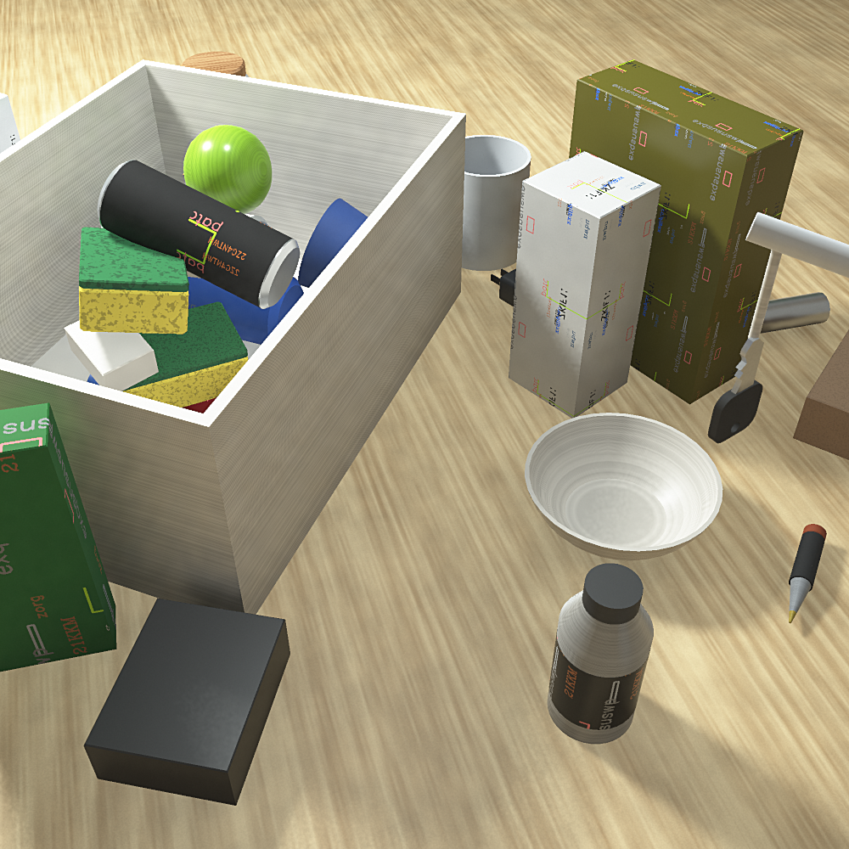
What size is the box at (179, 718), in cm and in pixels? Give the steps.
True span ≈ 10.5 cm
Opposite edges: (154, 790), (219, 609)
Span in the image = √((219 − 154)² + (790 − 609)²) = 192 px
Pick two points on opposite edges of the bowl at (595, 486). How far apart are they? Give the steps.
True span ≈ 12.9 cm
Opposite edges: (527, 486), (722, 486)
Span in the image = 722 − 527 = 195 px
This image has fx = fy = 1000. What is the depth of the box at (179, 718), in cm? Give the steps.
Depth = focal length × true span / span in the image = 1000 × 10.5 / 192 = 54.7 cm
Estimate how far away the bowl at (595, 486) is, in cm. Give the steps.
Depth = focal length × true span / span in the image = 1000 × 12.9 / 195 = 66.2 cm
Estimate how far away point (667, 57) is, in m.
1.316
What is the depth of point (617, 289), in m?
0.725
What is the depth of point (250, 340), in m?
0.828
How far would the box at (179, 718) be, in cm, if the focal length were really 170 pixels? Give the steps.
Depth = focal length × true span / span in the image = 170 × 10.5 / 192 = 9.3 cm
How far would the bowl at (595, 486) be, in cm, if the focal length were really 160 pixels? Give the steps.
Depth = focal length × true span / span in the image = 160 × 12.9 / 195 = 10.6 cm
